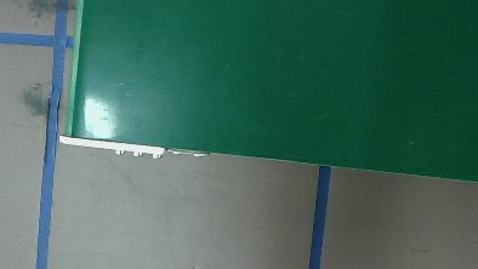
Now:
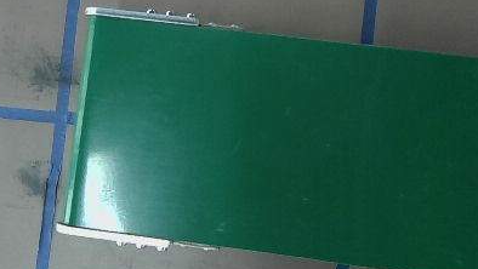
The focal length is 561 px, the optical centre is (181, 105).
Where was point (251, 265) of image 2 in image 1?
[241, 174]
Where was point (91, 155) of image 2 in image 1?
[90, 71]
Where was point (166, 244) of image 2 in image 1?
[161, 151]
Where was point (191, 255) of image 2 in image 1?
[184, 163]
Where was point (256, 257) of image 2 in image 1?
[245, 166]
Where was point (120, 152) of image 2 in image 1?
[117, 68]
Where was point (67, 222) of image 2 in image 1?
[69, 133]
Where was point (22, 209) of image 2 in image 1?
[27, 127]
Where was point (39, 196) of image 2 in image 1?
[42, 116]
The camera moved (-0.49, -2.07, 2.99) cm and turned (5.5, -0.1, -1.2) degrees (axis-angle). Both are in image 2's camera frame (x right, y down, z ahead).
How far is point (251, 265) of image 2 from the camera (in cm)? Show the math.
In image 1: (241, 174)
Lens distortion: small
Without the rotation = (241, 174) rotated by (-5.5, 0.1, 1.2) degrees = (241, 231)
Parallax in y = 231 - 265 = -34 px
Pixels from centre = 231 - 105 = 126 px
Depth = (focal length × move down - pixels from centre × move ahead) / parallax = (561 × (-2.07) - 126 × 2.99) / (-34) = (-1161.27 - 376.74) / (-34) = -1538.01 / (-34) = 45.2 cm
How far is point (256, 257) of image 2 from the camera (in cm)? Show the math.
In image 1: (245, 166)
Lens distortion: small
Without the rotation = (245, 166) rotated by (-5.5, 0.1, 1.2) degrees = (245, 223)
Parallax in y = 223 - 257 = -34 px
Pixels from centre = 223 - 105 = 118 px
Depth = (focal length × move down - pixels from centre × move ahead) / parallax = (561 × (-2.07) - 118 × 2.99) / (-34) = (-1161.27 - 352.82) / (-34) = -1514.09 / (-34) = 44.5 cm
